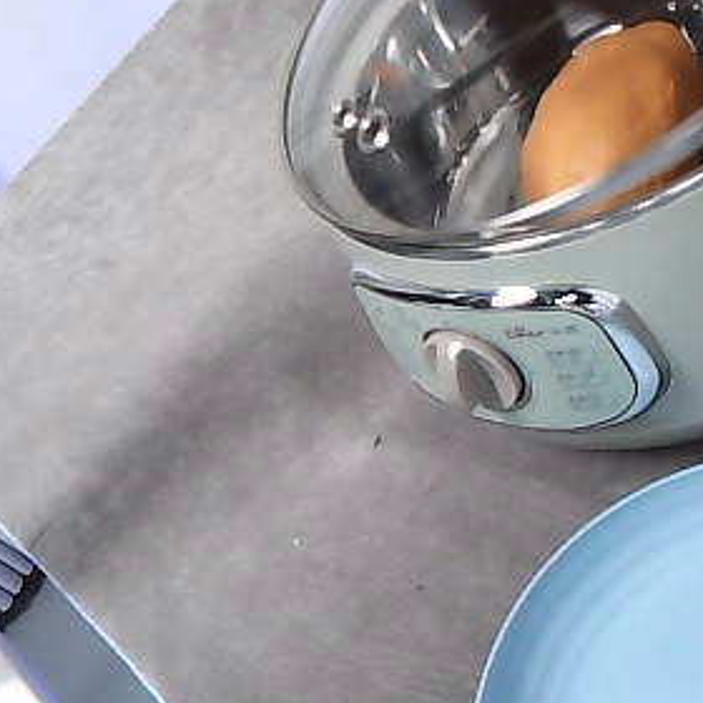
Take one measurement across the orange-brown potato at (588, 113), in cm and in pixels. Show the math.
True size: about 7.2 cm
Edges: (520, 157), (689, 49)
Size in pixels = sqrt((689 - 520)^2 + (157 - 49)^2) = 201 px
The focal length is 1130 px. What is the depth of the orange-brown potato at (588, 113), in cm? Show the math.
Distance from the camera = focal length * true size / size in pixels = 1130 * 7.2 / 201 = 40.5 cm
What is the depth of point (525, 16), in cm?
46.1
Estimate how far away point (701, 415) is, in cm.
39.8
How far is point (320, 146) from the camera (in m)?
0.42
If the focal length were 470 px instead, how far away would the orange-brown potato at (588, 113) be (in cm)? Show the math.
Distance from the camera = focal length * true size / size in pixels = 470 * 7.2 / 201 = 16.8 cm
